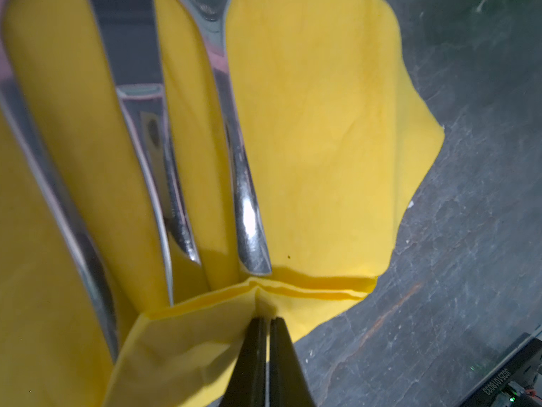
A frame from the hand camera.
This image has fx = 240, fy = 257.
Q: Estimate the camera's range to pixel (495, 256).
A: about 19.2 cm
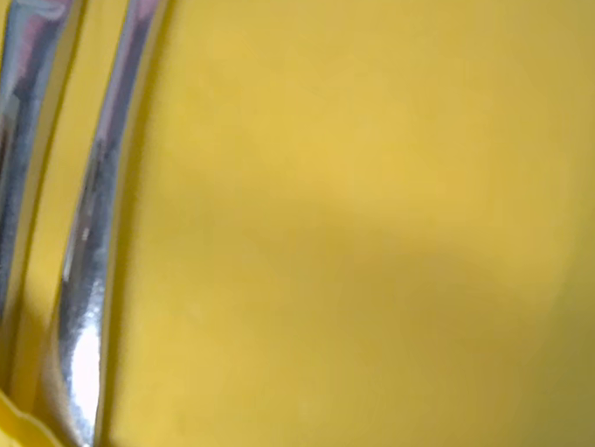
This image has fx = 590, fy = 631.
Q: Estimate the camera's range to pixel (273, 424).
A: about 9.1 cm
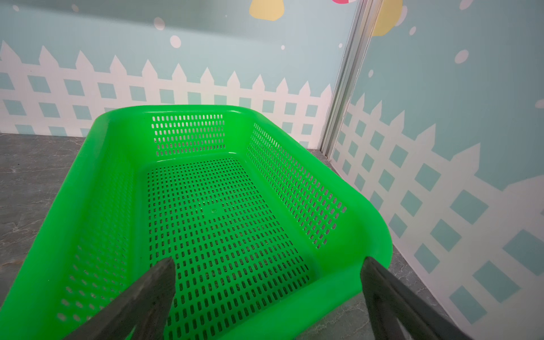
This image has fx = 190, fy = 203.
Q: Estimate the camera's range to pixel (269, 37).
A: about 42.7 cm
